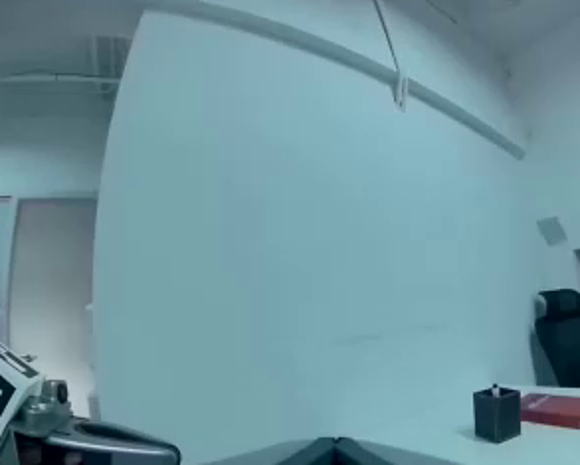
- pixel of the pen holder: <493, 414>
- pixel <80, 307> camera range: 153.9 centimetres
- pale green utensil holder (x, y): not in frame
